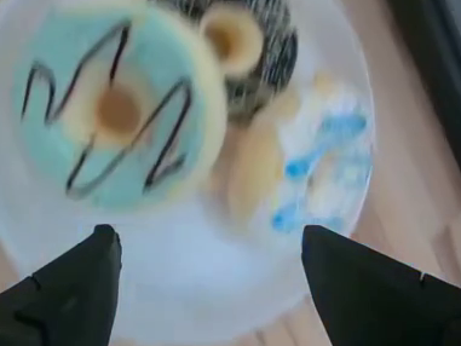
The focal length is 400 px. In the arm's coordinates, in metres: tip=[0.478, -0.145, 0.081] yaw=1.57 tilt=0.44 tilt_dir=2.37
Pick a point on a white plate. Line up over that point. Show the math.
White plate: at (29, 237)
Spot straight below the gripper: (143, 206)
Gap right in the picture ≈ -0.050 m
Gap up in the picture ≈ -0.010 m
Picture right, in the arm's axes = (cos(yaw), sin(yaw)) = (cos(1.57), sin(1.57)) = (0.001, 1.000)
Picture up, in the arm's axes = (-sin(yaw), cos(yaw)) = (-1.000, 0.001)
Move = gap right · picture right + gap up · picture up = -0.050 · (0.001, 1.000) + (-0.010) · (-1.000, 0.001) = (0.010, -0.050) m
Goal = tip + move = (0.478, -0.145) + (0.010, -0.050) = (0.488, -0.195) m
Distance to move = √(0.010² + (-0.050)²) = 0.051 m
Lined up before moving (within 0.02 m)? 0.051 ≥ 0.02, so no
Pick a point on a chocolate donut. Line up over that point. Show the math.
Chocolate donut: at (229, 26)
Spot straight below the gripper: (143, 206)
Gap right in the picture ≈ 0.033 m
Gap up in the picture ≈ 0.080 m
Picture right, in the arm's axes = (cos(yaw), sin(yaw)) = (cos(1.57), sin(1.57)) = (0.001, 1.000)
Picture up, in the arm's axes = (-sin(yaw), cos(yaw)) = (-1.000, 0.001)
Move = gap right · picture right + gap up · picture up = 0.033 · (0.001, 1.000) + 0.080 · (-1.000, 0.001) = (-0.080, 0.033) m
Goal = tip + move = (0.478, -0.145) + (-0.080, 0.033) = (0.398, -0.112) m
Distance to move = √((-0.080)² + 0.033²) = 0.087 m
Lined up before moving (within 0.02 m)? 0.087 ≥ 0.02, so no
